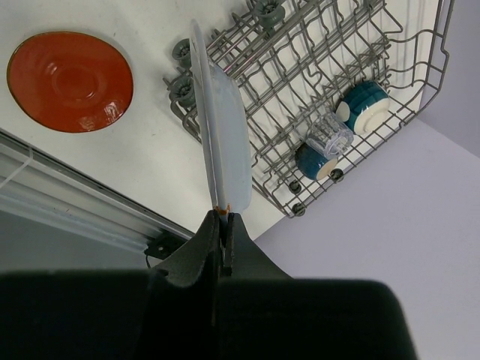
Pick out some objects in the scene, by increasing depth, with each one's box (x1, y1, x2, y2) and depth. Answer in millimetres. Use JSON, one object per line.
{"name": "red plate", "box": [7, 32, 134, 133], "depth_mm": 316}
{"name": "metal dish rack", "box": [207, 0, 454, 218], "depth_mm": 484}
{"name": "clear glass cup", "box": [304, 111, 354, 160], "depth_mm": 532}
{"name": "blue ceramic mug", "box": [336, 81, 390, 135], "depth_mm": 573}
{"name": "blue ceramic mug", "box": [295, 143, 338, 180], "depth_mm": 625}

